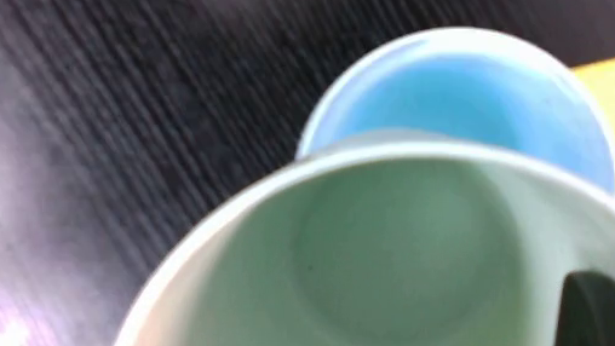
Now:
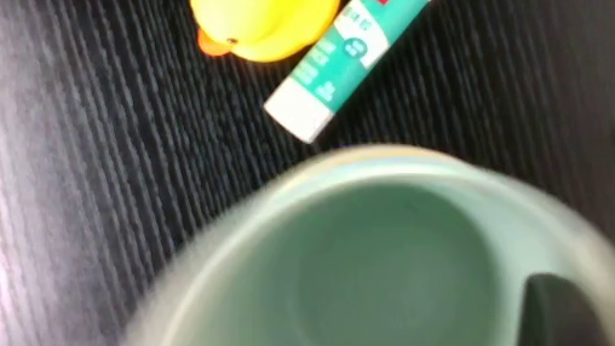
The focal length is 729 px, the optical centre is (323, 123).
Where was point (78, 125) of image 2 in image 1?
out of view
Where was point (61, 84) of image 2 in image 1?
out of view
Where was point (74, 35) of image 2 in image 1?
out of view
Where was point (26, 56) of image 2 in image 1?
out of view
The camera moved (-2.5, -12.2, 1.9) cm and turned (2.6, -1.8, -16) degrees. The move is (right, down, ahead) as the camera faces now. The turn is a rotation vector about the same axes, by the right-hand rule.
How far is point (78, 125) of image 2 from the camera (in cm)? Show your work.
In image 1: out of view, so can't triangulate
Estimated depth ≈ 29.2 cm
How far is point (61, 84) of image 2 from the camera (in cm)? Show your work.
In image 1: out of view, so can't triangulate
Estimated depth ≈ 29.3 cm
